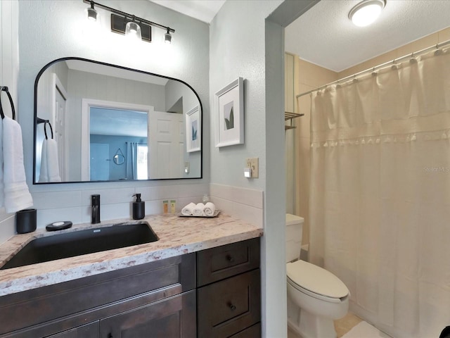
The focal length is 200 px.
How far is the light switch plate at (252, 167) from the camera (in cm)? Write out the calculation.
Edge pixels: (253, 157), (253, 178)
Physical span ≈ 12.1 cm
Span in pixels = 178 − 157 = 21 px
Depth = focal length × physical span ÷ span in pixels = 200 × 12.1 ÷ 21 = 115.2 cm
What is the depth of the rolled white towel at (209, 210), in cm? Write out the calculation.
Edge pixels: (209, 201), (209, 216)
Physical span ≈ 10.0 cm
Span in pixels = 216 − 201 = 15 px
Depth = focal length × physical span ÷ span in pixels = 200 × 10.0 ÷ 15 = 133.3 cm
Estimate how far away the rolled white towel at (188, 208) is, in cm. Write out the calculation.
Edge pixels: (181, 214), (195, 204)
Physical span ≈ 12.2 cm
Span in pixels = √((195 − 181)² + (214 − 204)²) = 17 px
Depth = focal length × physical span ÷ span in pixels = 200 × 12.2 ÷ 17 = 143.5 cm
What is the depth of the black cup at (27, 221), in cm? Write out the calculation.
Edge pixels: (26, 209), (26, 233)
Physical span ≈ 12.5 cm
Span in pixels = 233 − 209 = 24 px
Depth = focal length × physical span ÷ span in pixels = 200 × 12.5 ÷ 24 = 104.2 cm
